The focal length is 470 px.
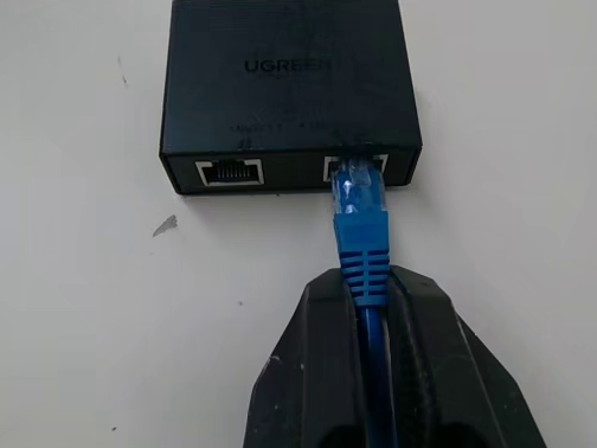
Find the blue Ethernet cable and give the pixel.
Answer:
(361,242)

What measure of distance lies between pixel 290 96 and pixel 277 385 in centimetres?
6.6

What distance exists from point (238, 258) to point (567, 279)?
0.267 ft

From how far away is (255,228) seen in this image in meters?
0.118

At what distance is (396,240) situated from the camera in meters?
0.114

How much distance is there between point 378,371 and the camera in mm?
83

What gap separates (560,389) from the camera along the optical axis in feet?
0.332

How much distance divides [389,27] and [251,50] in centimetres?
3.4

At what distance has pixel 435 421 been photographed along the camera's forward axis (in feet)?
0.188

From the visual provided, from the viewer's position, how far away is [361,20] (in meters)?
0.115

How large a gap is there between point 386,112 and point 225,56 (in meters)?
0.040

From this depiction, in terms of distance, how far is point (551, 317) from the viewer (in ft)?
0.354

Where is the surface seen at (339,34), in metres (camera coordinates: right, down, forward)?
(0.010, -0.045, 0.113)

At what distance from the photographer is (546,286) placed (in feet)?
0.364

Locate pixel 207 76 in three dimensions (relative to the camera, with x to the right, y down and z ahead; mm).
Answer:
(-21, -34, 108)
